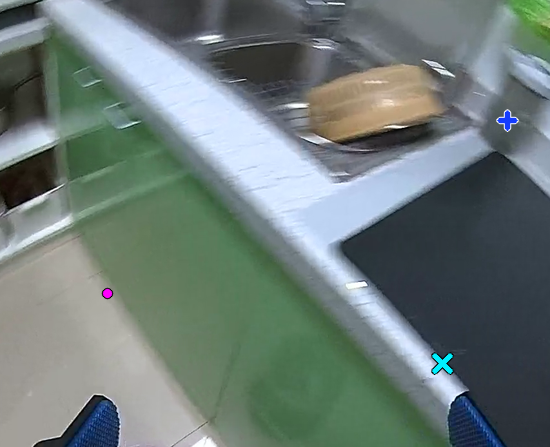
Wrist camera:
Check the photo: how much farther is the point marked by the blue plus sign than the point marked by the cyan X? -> approx. 0.258 meters
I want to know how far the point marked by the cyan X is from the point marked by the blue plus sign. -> approx. 0.450 meters
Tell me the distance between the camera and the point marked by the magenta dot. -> approx. 1.156 meters
